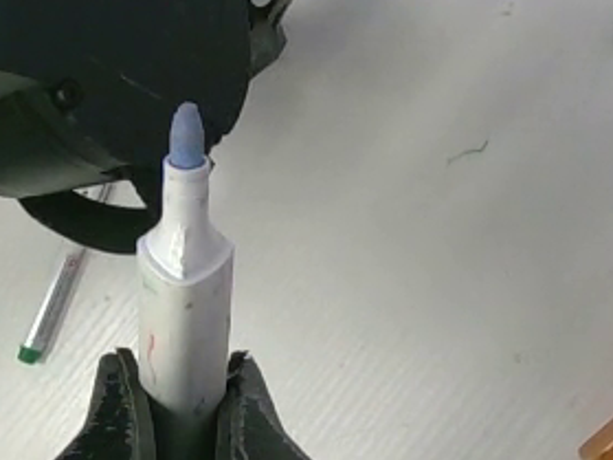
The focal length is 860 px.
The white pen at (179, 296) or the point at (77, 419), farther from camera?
The point at (77, 419), I'd say.
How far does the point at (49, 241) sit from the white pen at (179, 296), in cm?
About 30.9 cm, straight-line.
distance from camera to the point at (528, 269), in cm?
Somewhere near 34.6 cm.
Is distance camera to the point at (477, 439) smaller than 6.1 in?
nope
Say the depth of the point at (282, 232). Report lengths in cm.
Approximately 37.2 cm.
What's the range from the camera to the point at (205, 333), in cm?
Looks like 11.2 cm.
